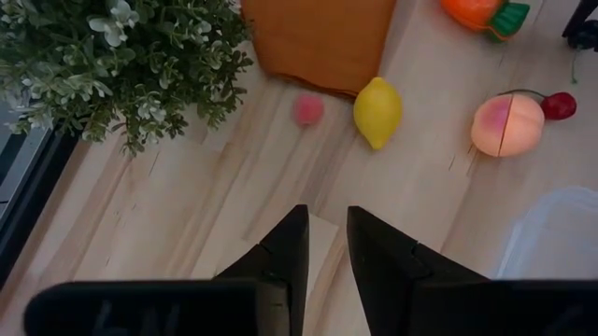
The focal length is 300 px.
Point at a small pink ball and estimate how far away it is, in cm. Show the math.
Location: (308, 108)
Opposite edges: (308, 94), (308, 124)
Size in the image = 124 − 94 = 30 px
Physical size ≈ 2.8 cm
Depth = focal length × physical size ÷ size in the image = 300 × 2.8 ÷ 30 = 28.0 cm
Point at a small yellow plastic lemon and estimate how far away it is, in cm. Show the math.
Location: (377, 107)
Opposite edges: (360, 130), (397, 93)
Size in the image = √((397 − 360)² + (130 − 93)²) = 52 px
Physical size ≈ 4.6 cm
Depth = focal length × physical size ÷ size in the image = 300 × 4.6 ÷ 52 = 26.5 cm
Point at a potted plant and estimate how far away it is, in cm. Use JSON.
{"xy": [110, 62], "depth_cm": 15.2}
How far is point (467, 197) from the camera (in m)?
0.28
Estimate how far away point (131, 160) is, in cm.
32.0
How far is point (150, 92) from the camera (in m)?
0.17
